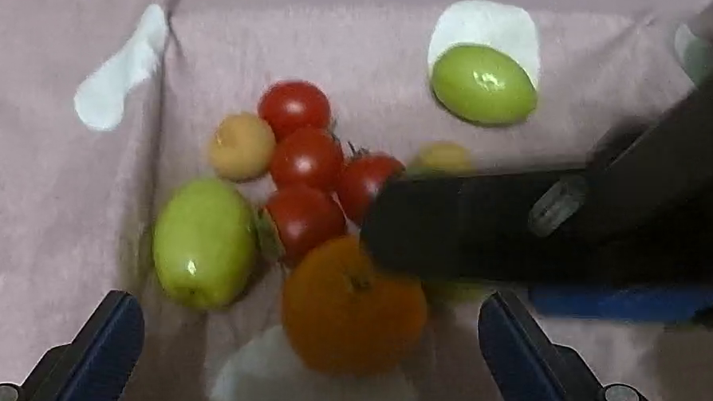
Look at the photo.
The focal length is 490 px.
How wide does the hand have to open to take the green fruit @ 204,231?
3.2 centimetres.
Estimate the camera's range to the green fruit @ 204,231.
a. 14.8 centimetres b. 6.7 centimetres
a
